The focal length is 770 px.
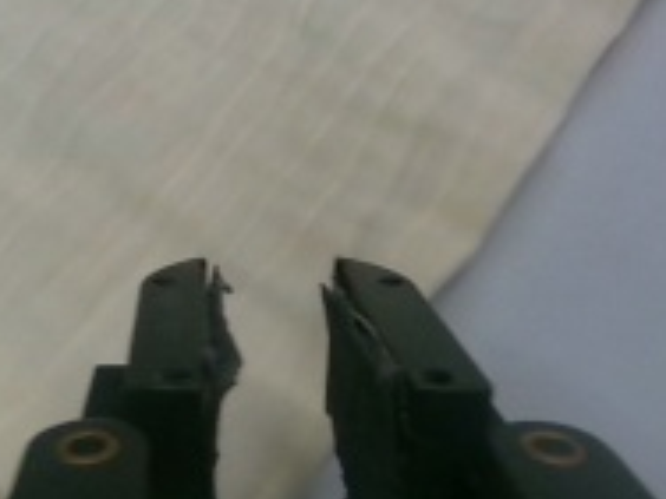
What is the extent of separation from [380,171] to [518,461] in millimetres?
104

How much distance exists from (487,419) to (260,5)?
5.79 inches

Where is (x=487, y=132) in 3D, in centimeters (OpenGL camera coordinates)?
(3.2, 2.5, -17.6)

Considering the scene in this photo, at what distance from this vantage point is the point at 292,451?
124 millimetres

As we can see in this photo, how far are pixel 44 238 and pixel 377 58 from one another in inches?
3.48

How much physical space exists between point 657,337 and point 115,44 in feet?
0.451

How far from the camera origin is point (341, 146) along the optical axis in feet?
0.570

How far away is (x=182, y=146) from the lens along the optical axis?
0.172 m

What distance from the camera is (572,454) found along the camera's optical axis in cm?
7.4

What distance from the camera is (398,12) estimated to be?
19.8 centimetres

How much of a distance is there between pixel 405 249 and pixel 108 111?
0.077 meters

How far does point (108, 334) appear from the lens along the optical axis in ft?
0.466

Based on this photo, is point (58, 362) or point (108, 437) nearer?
point (108, 437)

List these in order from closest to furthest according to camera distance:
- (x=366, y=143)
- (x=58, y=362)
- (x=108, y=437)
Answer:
(x=108, y=437) → (x=58, y=362) → (x=366, y=143)

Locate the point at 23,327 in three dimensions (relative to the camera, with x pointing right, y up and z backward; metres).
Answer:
(-0.062, -0.016, -0.147)

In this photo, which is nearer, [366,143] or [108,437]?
[108,437]

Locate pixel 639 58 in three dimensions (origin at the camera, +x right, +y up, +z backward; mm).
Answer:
(69, 44, -192)

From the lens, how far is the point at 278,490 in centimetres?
12.0

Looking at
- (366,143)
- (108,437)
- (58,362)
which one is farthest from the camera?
(366,143)

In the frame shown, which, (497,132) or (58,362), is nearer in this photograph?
(58,362)

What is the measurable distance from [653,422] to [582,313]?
23 mm

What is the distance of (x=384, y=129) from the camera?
6.94 inches

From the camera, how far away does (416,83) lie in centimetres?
18.4
